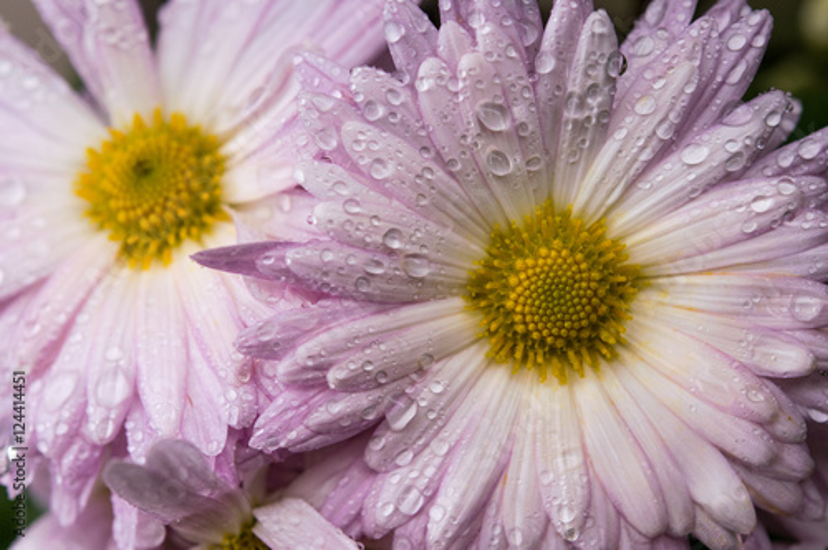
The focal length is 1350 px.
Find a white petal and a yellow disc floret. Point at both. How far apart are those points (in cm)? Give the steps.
White petal: pixel (585, 110), depth: about 12.0 cm
Yellow disc floret: pixel (552, 294), depth: about 12.9 cm
Difference in the image plane: about 1.7 cm
Depth difference = 12.9 - 12.0 = 0.9 cm
Distance = sqrt(difference in the image plane^2 + depth difference^2) = sqrt(1.7^2 + 0.9^2) = 1.9 cm
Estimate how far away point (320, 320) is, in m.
0.116
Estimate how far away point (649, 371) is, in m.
0.128
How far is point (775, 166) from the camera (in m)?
0.121
